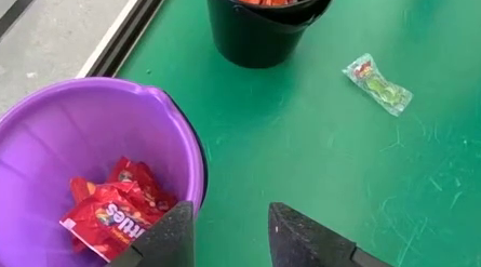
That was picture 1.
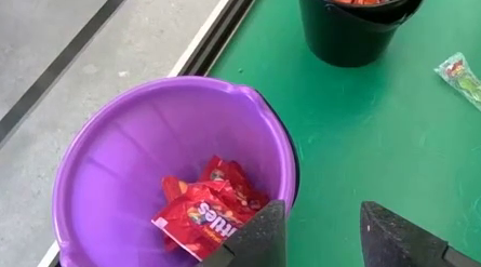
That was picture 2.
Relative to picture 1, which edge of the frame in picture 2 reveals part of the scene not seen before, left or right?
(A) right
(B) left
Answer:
B
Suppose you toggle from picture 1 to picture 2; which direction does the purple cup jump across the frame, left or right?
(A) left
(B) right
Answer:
B
